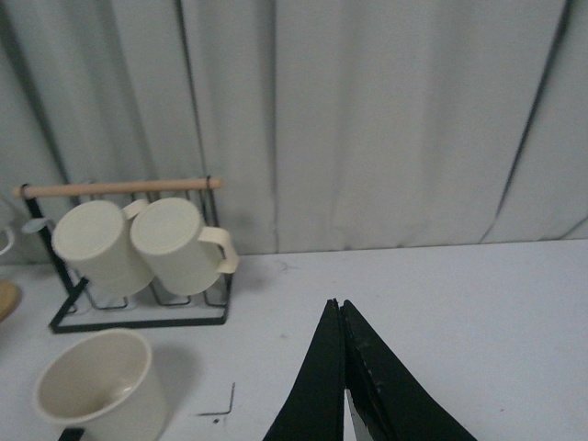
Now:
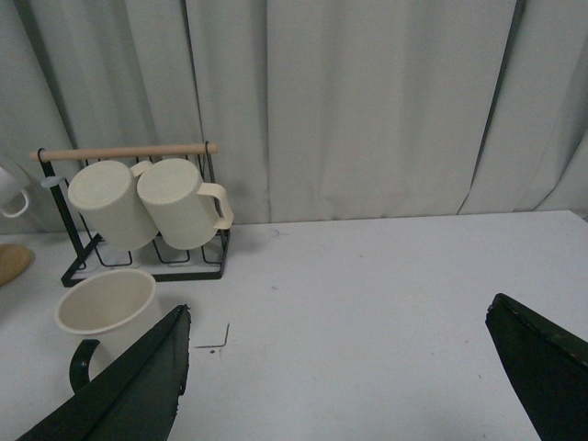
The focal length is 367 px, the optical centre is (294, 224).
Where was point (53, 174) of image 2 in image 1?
[39, 213]
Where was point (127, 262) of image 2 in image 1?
[121, 304]
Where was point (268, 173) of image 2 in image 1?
[276, 203]
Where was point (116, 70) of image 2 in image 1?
[107, 96]
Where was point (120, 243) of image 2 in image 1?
[113, 290]
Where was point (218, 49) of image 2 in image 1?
[221, 73]
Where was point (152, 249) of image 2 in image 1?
[148, 291]
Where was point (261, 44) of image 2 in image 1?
[269, 67]
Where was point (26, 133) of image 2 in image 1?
[9, 164]
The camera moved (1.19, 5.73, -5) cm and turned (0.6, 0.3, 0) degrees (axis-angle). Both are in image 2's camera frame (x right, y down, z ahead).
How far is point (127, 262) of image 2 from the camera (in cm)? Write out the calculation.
Match in image 1: (121, 304)
Lens distortion: small
With the camera's turn undone = (121, 304) rotated by (-0.6, -0.3, 0) degrees = (118, 308)
Parallax in y = 308 − 262 = 46 px
Pixels from centre = 308 − 224 = 84 px
Depth = (focal length × move down − pixels from centre × move ahead) / parallax = (367 × 5.73 − 84 × (-5)) / 46 = (2102.91 − (-420)) / 46 = 2522.91 / 46 = 54.8 cm
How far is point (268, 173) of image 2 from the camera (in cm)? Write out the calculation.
Match in image 1: (276, 203)
Lens distortion: small
With the camera's turn undone = (276, 203) rotated by (-0.6, -0.3, 0) degrees = (274, 207)
Parallax in y = 207 − 173 = 34 px
Pixels from centre = 207 − 224 = -17 px
Depth = (focal length × move down − pixels from centre × move ahead) / parallax = (367 × 5.73 − (-17) × (-5)) / 34 = (2102.91 − 85) / 34 = 2017.91 / 34 = 59.4 cm
